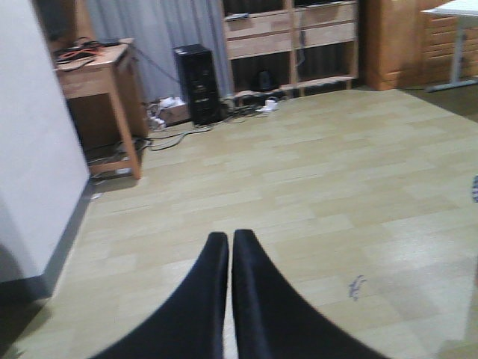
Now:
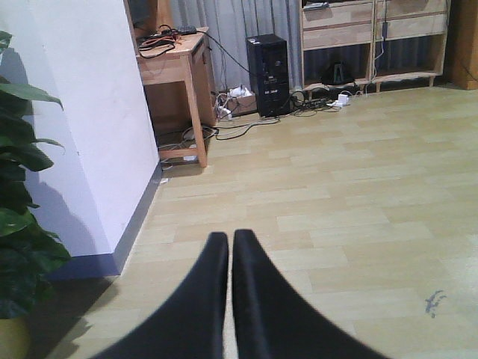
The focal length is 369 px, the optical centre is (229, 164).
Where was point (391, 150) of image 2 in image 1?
[315, 150]
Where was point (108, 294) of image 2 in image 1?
[40, 318]
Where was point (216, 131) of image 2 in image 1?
[149, 142]
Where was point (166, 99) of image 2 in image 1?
[92, 112]
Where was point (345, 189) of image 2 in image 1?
[275, 190]
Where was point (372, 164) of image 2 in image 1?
[299, 164]
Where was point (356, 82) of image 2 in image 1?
[282, 88]
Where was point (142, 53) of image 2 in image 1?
[60, 66]
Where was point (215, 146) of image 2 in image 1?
[149, 157]
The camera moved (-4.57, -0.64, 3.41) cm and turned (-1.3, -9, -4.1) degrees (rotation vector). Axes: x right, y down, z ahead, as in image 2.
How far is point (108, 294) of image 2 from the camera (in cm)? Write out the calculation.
In image 1: (40, 318)
Lens distortion: small
With the camera's turn undone = (40, 318) rotated by (1.3, 9, 4.1) degrees = (100, 288)
Shift in x = 100 − 108 = -8 px, too small to triangulate
Estimated depth ≈ 142.7 cm
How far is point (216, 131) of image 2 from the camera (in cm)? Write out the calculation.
In image 1: (149, 142)
Lens distortion: small
With the camera's turn undone = (149, 142) rotated by (1.3, 9, 4.1) degrees = (210, 131)
Shift in x = 210 − 216 = -6 px, too small to triangulate
Estimated depth ≈ 289.4 cm
